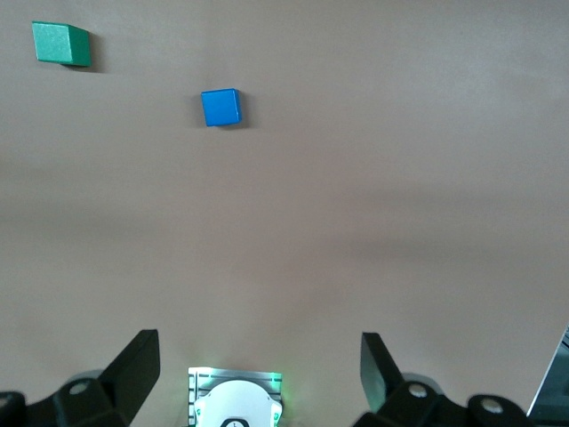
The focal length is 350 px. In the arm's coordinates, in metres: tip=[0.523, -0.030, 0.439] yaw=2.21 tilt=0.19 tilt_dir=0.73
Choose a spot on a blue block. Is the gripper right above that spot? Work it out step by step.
Blue block: at (222, 108)
Going straight down, the gripper lands at: (273, 173)
Error right in the image ≈ -0.071 m
Error up in the image ≈ 0.106 m
Image right, in the arm's axes = (cos(yaw), sin(yaw)) = (cos(2.21), sin(2.21)) = (-0.597, 0.803)
Image up, in the arm's axes = (-sin(yaw), cos(yaw)) = (-0.803, -0.597)
Move = error right · image right + error up · image up = -0.071 · (-0.597, 0.803) + 0.106 · (-0.803, -0.597) = (-0.043, -0.120) m
Target = tip + move = (0.523, -0.030) + (-0.043, -0.120) = (0.480, -0.150) m
Distance to move = √((-0.043)² + (-0.120)²) = 0.127 m
Lined up (within 0.02 m)? 0.127 ≥ 0.02, so no
